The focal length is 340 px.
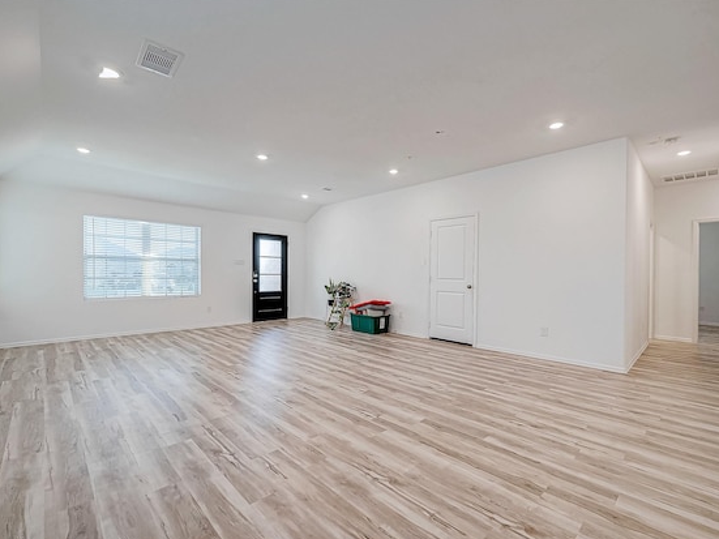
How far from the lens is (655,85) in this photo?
2840 mm

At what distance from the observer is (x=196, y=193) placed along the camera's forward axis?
6667mm

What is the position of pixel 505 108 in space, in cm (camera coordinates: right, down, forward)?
(142, -156, 329)

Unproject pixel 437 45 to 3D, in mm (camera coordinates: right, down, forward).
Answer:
(549, -1564, 2381)

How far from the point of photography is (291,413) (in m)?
2.87

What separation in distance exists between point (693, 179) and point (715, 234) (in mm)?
3595

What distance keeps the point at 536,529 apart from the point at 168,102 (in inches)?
163

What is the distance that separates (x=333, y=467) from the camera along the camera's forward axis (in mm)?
2069

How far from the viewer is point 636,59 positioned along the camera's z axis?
2.50 meters

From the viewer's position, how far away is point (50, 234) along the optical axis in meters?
5.65

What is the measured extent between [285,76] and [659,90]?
321 centimetres

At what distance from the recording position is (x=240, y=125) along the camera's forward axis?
3.78 metres

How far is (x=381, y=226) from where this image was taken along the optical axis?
6.98 meters

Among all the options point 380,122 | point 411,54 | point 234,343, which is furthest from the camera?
point 234,343

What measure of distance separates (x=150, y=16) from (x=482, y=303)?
4947mm

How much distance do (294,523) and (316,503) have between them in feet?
0.56

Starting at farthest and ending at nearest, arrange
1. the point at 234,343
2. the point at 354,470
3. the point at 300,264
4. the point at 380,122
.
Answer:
the point at 300,264
the point at 234,343
the point at 380,122
the point at 354,470

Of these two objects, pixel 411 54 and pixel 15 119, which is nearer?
pixel 411 54

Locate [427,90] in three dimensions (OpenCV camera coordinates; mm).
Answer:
(598, -1567, 2995)

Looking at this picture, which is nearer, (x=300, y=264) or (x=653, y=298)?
(x=653, y=298)

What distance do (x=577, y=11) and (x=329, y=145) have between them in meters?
2.88

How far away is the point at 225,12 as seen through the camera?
210 cm

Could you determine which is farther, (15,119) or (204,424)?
(15,119)
